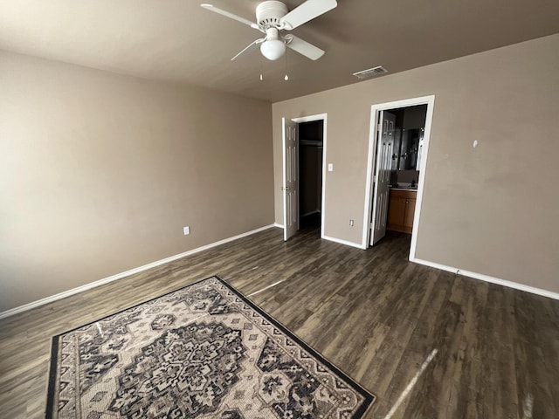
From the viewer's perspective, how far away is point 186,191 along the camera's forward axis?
3498mm

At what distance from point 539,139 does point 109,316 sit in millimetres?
4674

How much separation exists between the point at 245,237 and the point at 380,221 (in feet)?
8.22

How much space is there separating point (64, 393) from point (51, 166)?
215cm

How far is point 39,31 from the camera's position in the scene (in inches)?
71.9

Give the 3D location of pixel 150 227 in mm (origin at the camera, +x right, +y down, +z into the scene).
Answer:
(-1839, 256, 3201)

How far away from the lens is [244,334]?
1982 millimetres

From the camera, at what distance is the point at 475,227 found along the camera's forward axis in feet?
8.91

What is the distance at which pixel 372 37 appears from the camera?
2.02m

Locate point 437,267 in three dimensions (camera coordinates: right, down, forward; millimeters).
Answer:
(2145, 790, 3051)

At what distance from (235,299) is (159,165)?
2.13 meters

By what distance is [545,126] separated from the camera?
2.21 meters

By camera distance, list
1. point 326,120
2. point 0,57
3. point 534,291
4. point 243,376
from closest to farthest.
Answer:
1. point 243,376
2. point 0,57
3. point 534,291
4. point 326,120

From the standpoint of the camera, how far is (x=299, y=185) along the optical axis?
5.05m

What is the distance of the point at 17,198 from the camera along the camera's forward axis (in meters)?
2.25

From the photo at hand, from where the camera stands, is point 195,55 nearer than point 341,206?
Yes

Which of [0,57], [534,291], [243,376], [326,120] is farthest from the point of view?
[326,120]

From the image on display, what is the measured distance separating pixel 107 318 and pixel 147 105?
2.57 meters

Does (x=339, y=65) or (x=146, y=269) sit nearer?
(x=339, y=65)

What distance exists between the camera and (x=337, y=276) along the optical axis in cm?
292

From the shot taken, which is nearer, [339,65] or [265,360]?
[265,360]

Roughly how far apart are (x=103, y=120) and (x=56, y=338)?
229 cm

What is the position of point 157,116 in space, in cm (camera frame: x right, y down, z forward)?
(-166, -127, 306)
